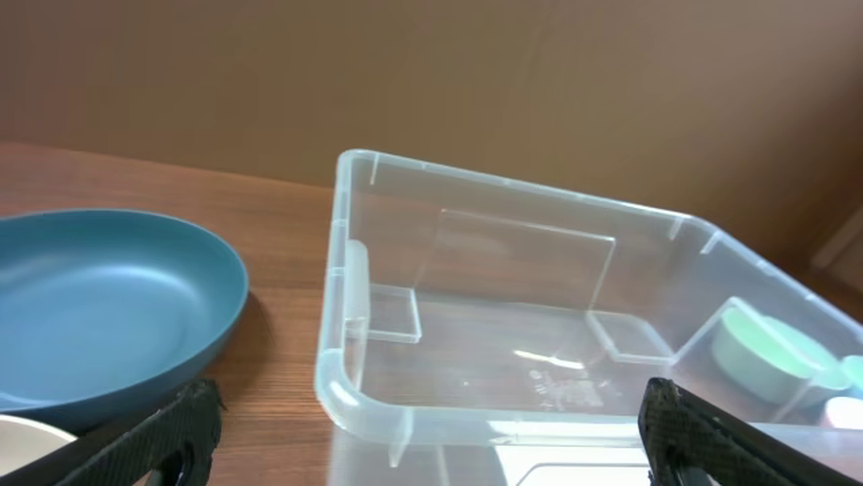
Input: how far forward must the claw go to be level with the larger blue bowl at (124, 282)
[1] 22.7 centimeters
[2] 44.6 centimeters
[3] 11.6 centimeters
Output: 1
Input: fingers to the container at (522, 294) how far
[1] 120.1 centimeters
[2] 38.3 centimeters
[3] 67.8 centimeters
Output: 2
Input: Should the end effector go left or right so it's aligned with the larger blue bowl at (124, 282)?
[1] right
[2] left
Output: 2
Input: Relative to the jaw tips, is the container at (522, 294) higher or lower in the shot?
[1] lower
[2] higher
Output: 2
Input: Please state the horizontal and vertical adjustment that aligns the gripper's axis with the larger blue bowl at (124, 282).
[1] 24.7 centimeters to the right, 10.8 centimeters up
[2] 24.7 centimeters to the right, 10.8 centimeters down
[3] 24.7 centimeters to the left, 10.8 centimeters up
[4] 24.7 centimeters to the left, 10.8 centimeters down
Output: 4
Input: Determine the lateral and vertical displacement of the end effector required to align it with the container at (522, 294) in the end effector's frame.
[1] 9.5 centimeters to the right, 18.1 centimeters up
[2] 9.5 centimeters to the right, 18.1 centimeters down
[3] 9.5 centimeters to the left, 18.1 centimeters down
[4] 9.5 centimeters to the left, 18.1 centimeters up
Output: 2
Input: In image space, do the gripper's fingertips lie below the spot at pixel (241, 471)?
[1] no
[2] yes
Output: 1
